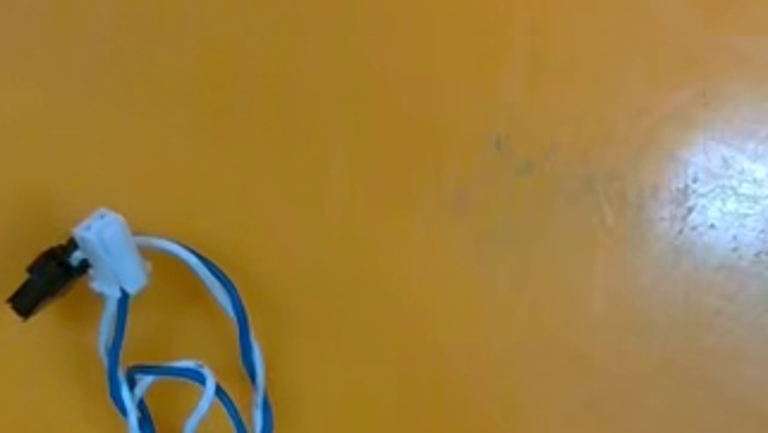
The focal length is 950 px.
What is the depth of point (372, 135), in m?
0.112
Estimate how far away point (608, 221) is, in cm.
11.6
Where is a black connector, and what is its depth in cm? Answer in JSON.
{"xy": [49, 276], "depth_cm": 10.4}
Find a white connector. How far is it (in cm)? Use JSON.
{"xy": [113, 259], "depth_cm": 10.0}
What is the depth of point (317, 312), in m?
0.115
